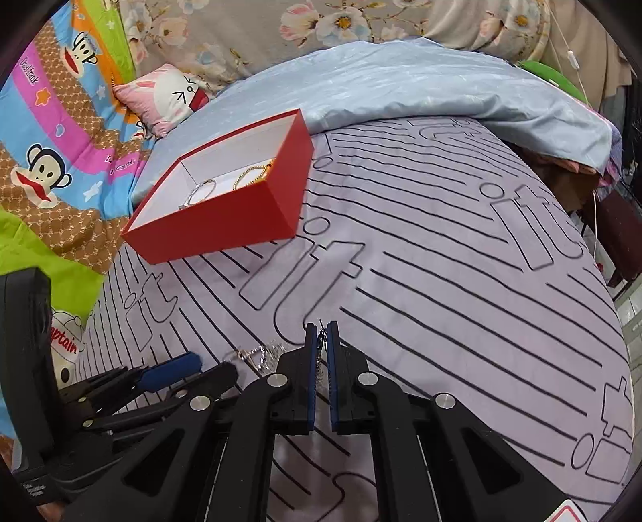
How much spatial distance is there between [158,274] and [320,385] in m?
0.254

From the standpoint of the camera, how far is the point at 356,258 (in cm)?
19.6

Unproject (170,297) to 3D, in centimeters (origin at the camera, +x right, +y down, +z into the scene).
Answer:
(-16.6, 3.0, 23.5)

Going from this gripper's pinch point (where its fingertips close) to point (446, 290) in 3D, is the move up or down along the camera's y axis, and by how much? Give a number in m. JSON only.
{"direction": "up", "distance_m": 0.022}

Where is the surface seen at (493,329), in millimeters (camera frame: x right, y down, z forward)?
(111, 39, 130)

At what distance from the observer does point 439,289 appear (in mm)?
159

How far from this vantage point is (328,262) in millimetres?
201

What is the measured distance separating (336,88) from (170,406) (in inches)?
21.62

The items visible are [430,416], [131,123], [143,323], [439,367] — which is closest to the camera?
[430,416]

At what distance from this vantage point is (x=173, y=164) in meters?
0.334

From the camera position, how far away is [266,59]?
781 mm

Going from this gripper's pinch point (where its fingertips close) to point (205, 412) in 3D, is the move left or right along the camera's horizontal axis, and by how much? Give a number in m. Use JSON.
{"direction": "left", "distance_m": 0.036}

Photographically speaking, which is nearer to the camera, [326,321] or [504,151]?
[326,321]

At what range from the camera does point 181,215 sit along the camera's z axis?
8.13 inches

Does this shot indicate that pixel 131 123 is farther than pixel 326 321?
Yes

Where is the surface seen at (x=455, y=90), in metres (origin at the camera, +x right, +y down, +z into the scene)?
(0.233, -0.313, 0.303)

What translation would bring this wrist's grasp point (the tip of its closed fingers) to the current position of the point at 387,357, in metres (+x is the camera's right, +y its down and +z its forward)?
(0.039, 0.018, 0.016)

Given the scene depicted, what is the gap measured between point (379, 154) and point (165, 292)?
0.299 m

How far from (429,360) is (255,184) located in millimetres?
174

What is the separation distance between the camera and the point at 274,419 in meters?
0.065

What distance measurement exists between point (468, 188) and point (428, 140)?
109mm

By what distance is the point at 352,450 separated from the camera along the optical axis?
0.118 metres

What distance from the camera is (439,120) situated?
0.301 metres

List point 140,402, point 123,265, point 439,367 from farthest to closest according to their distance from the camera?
point 123,265 > point 140,402 > point 439,367

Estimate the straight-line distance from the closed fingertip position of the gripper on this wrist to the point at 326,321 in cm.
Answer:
4.3

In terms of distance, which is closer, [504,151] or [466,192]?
[466,192]

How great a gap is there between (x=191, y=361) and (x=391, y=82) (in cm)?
53.1
